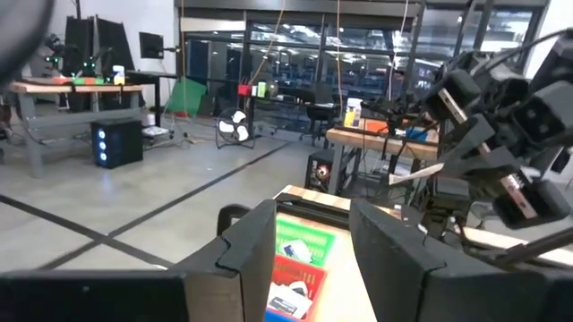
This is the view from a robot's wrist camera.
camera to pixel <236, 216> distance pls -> About 648 millimeters
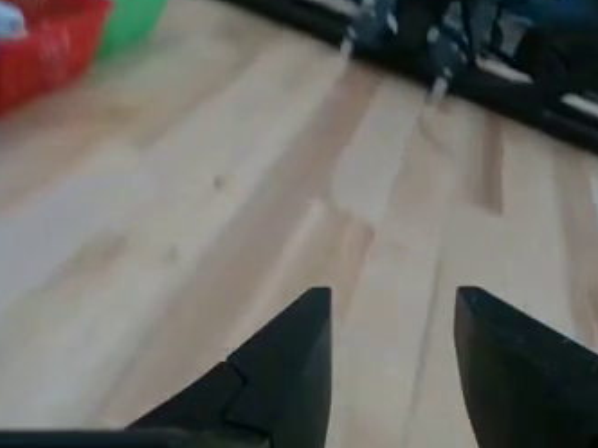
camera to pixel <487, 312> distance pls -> About 92 millimeters
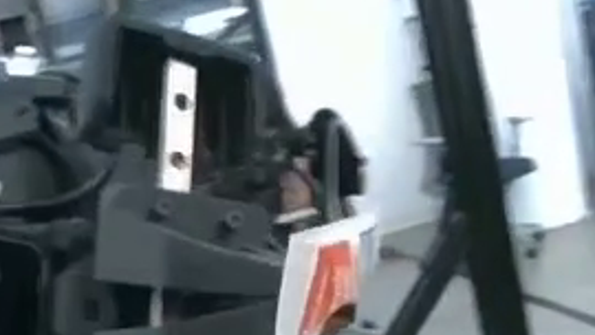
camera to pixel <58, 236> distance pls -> About 223 millimeters
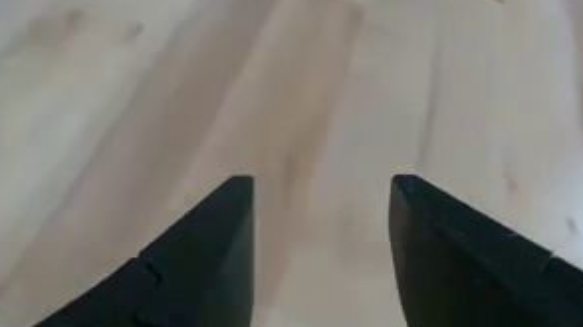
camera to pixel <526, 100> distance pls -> About 356 millimeters
